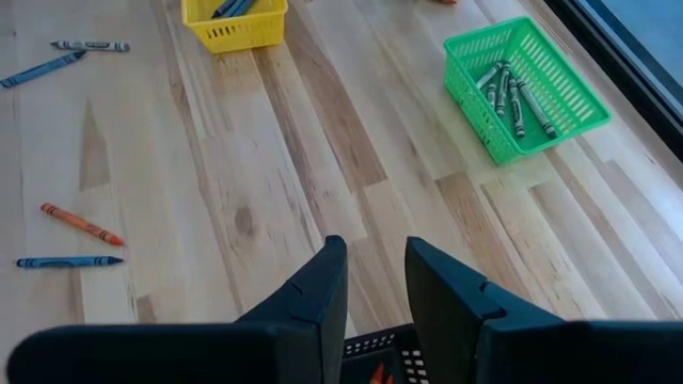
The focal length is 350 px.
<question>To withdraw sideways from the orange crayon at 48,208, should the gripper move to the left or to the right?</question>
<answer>right</answer>
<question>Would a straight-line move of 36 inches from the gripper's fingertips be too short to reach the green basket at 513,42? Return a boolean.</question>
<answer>false</answer>
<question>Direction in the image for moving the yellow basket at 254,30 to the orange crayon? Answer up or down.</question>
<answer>down</answer>
